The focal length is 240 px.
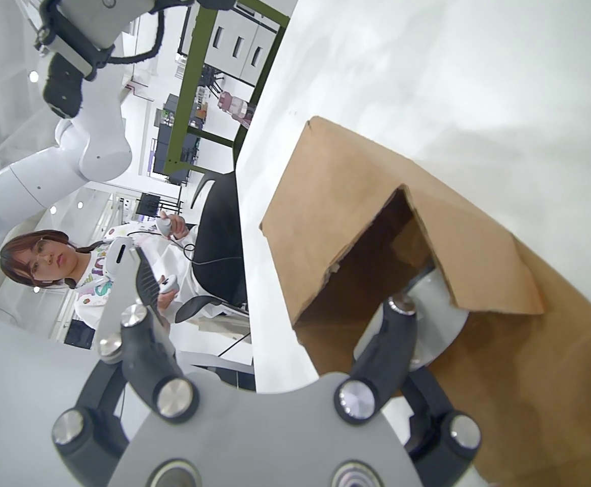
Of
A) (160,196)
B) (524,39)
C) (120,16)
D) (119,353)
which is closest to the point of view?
(119,353)

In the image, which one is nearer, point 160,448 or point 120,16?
point 160,448

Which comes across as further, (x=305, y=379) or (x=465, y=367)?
(x=305, y=379)

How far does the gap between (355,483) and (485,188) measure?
5.42 inches

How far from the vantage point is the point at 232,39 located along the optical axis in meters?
1.195

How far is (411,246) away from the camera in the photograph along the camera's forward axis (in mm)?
154

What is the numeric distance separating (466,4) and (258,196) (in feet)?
1.144

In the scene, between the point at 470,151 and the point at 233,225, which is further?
the point at 233,225

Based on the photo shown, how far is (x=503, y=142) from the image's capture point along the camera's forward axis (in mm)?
118

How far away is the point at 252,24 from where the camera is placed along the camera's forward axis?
1155 mm

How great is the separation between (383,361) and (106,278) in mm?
978

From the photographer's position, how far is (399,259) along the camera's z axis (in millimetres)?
159

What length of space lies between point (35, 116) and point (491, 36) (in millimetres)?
6590

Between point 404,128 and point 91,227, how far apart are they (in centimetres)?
578.0

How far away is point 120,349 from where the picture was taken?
72 mm

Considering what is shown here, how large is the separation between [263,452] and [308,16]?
1.559ft

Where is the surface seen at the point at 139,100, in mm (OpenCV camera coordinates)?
(-3214, -2944, 4502)

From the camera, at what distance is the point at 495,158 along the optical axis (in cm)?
12.1

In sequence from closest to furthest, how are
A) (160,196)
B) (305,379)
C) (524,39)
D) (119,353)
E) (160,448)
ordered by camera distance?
1. (160,448)
2. (119,353)
3. (524,39)
4. (305,379)
5. (160,196)

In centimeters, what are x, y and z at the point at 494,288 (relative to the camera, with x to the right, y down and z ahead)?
(6.2, 1.4, 7.7)

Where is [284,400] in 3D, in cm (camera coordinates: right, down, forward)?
(-0.3, 4.0, 6.3)

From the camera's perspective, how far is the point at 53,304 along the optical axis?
4053 mm

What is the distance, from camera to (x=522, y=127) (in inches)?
4.37
